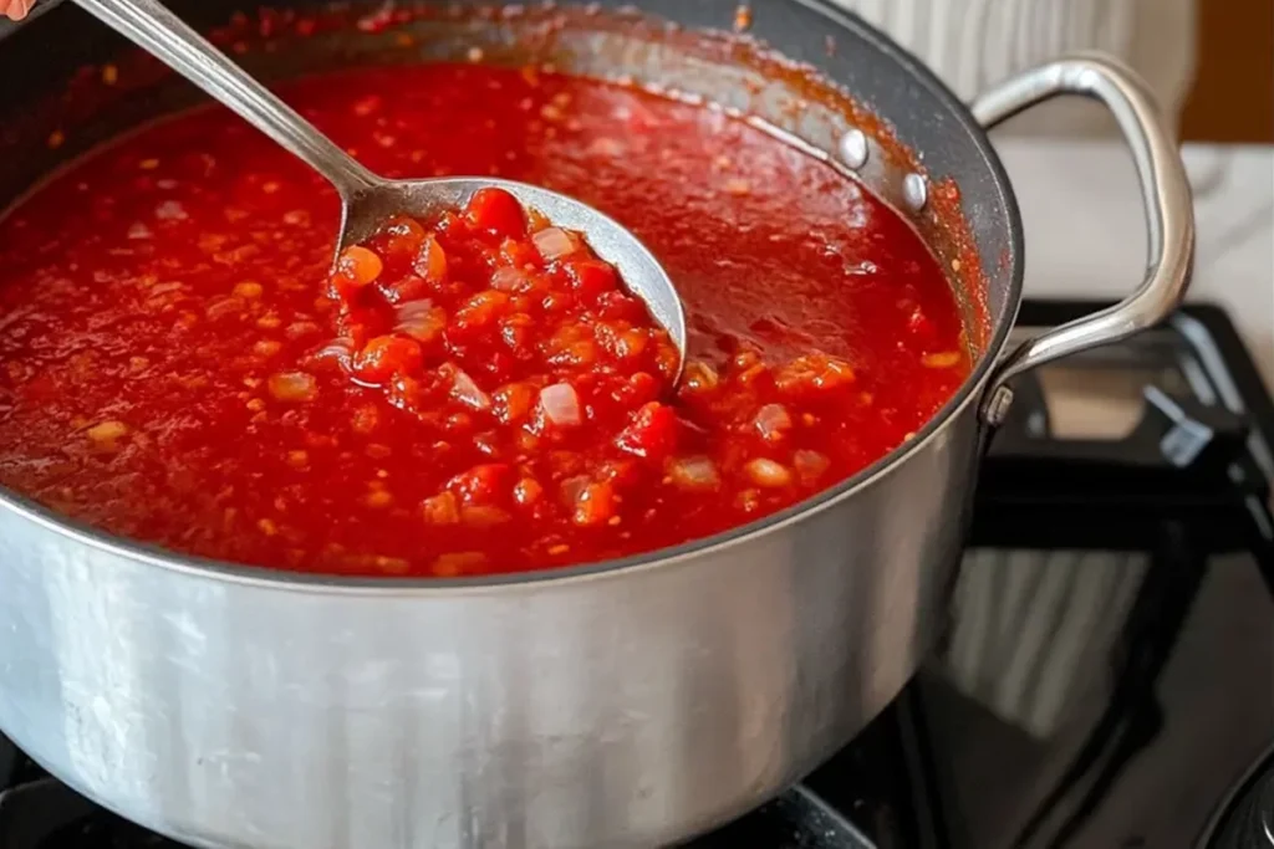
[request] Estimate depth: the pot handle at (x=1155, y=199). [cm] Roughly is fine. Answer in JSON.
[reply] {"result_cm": 58}
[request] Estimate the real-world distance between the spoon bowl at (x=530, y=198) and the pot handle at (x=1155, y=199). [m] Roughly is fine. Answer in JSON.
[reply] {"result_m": 0.18}
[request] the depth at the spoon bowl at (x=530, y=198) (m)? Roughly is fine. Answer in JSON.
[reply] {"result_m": 0.67}
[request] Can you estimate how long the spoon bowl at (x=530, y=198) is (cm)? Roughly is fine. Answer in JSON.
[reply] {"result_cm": 10}
